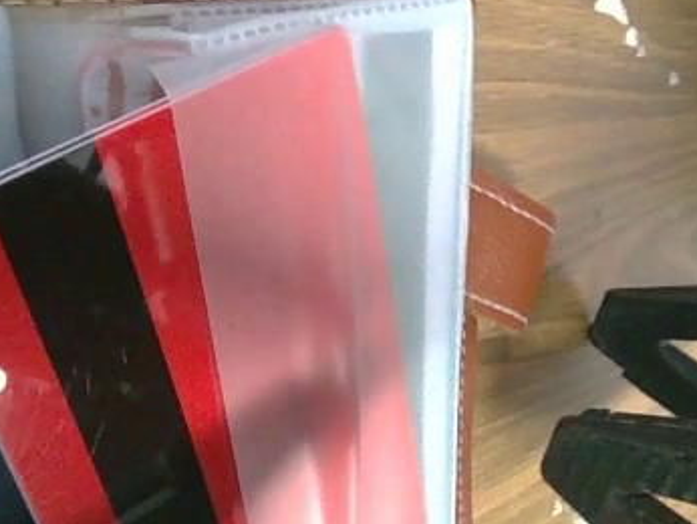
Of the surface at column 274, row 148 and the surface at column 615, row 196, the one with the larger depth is the surface at column 615, row 196.
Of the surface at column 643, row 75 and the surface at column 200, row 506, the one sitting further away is the surface at column 643, row 75.
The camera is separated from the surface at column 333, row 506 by 0.106 metres.
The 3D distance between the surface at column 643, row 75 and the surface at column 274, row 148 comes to 0.119 metres.
